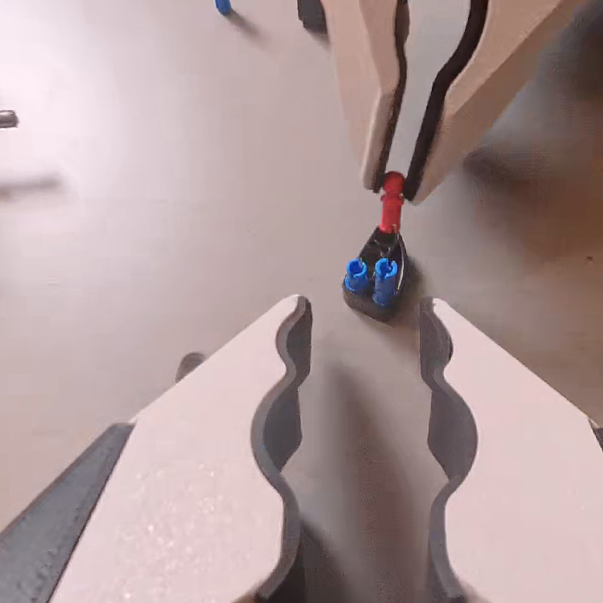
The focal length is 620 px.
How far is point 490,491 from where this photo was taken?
7.9 cm

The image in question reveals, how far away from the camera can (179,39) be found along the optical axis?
0.697ft

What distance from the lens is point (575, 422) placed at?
0.295 ft

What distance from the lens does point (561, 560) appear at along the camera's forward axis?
0.223 feet
